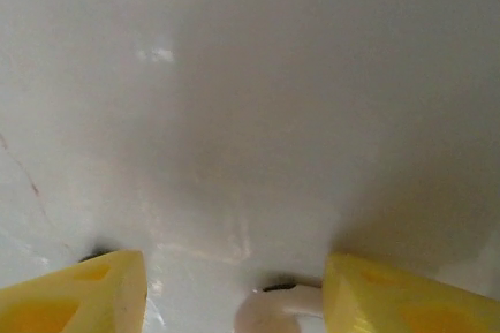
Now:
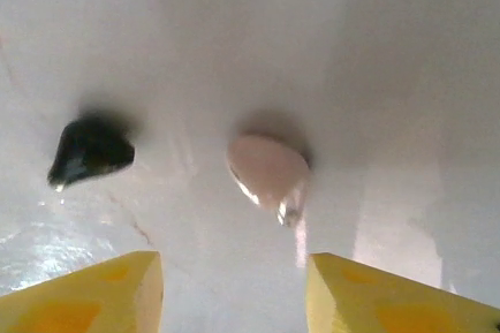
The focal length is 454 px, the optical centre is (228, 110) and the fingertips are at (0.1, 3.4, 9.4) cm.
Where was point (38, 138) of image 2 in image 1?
[62, 259]
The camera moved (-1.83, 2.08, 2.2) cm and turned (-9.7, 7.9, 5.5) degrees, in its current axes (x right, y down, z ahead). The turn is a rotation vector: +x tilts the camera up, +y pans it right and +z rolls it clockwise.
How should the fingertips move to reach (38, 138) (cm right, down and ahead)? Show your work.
In image 1: (62, 259)
Lens distortion: small
Without the rotation = (62, 259) rotated by (9.7, -7.9, -5.5) degrees = (8, 202)
Shift in y = 202 - 138 = 64 px
Pixels from centre = 202 - 110 = 92 px
Depth = (focal length * move down - pixels from centre * move ahead) / shift = (454 * 2.08 - 92 * 2.2) / 64 = (944.32 - 202.4) / 64 = 741.92 / 64 = 11.6 cm
Right of the camera = (x - centre x) * depth / focal length = (38 - 228) * 11.6 / 454 = -4.9 cm
Down from the camera = (y - centre y) * depth / focal length = (138 - 110) * 11.6 / 454 = 0.7 cm
Offset = (right, down, depth) - fingertips = (-4.9, 0.7, 11.6) - (0.1, 3.4, 9.4) = (-5.0, -2.7, 2.2) cm
Would closing now pinch that exact spot? no
